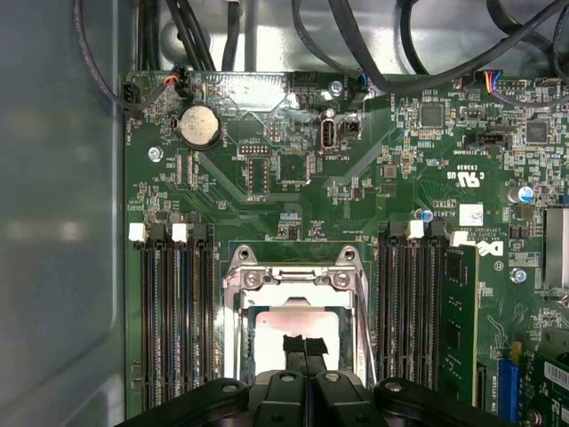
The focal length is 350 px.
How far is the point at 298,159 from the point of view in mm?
188

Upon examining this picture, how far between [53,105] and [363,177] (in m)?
0.143

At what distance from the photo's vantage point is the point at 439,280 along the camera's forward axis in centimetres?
18.6

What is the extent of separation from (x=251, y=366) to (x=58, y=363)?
0.088 metres

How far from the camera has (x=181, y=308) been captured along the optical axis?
186mm

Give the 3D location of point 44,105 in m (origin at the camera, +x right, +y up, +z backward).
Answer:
(-0.087, 0.041, -0.126)

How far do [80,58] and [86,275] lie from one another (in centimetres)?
9.4

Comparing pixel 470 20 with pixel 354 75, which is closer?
pixel 354 75

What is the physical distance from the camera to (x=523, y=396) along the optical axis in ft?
0.584

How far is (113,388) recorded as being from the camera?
0.593 ft

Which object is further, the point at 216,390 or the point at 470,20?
the point at 470,20

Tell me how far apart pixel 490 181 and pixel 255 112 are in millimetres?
133

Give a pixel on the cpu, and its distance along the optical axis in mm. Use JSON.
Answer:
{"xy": [271, 327], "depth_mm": 181}

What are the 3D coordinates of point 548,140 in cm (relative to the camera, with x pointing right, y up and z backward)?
(14.6, 4.2, -19.1)

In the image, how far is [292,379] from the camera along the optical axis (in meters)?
0.116

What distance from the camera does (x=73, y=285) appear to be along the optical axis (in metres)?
0.145

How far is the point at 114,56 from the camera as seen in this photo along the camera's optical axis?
0.178m

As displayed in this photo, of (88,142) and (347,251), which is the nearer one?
(88,142)

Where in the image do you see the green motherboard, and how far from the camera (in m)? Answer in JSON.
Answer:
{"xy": [293, 170], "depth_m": 0.188}
